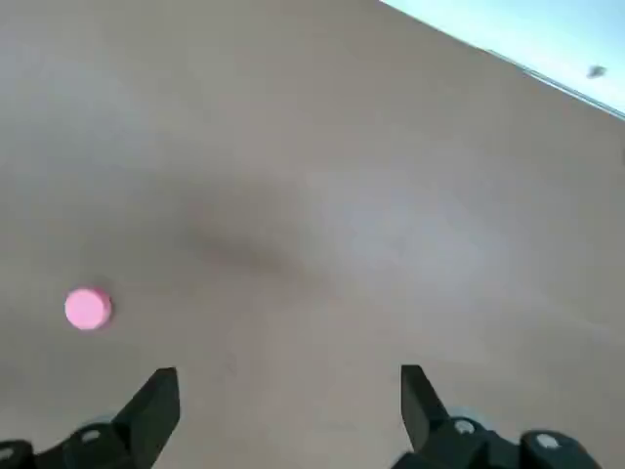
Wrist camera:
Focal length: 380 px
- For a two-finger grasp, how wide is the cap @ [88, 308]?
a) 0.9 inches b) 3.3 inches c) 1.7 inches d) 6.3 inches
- c
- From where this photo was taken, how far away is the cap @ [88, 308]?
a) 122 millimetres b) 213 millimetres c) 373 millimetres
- c
